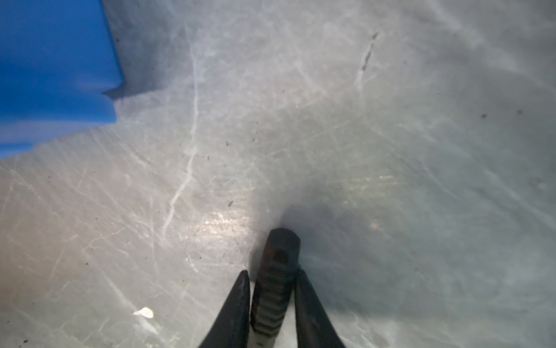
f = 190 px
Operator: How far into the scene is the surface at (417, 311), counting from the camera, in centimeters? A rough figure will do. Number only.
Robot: 9
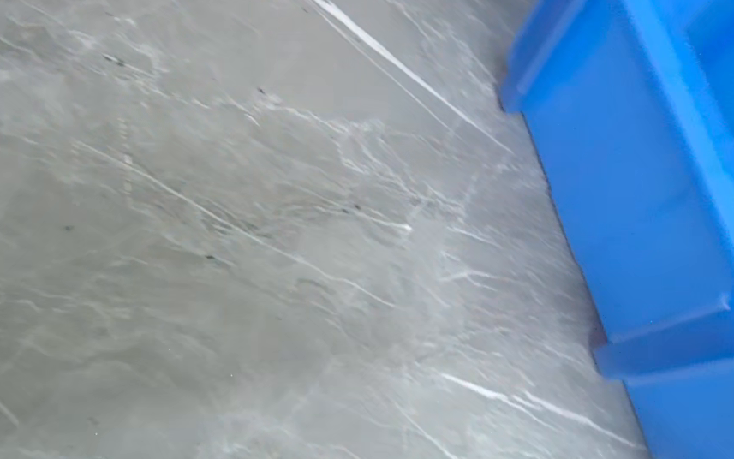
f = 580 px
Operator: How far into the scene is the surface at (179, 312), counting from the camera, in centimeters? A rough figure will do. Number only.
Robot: 25
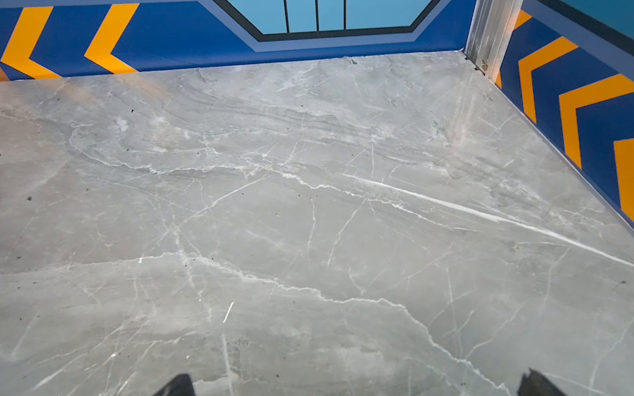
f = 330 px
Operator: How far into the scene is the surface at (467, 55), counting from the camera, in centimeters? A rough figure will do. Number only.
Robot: 46
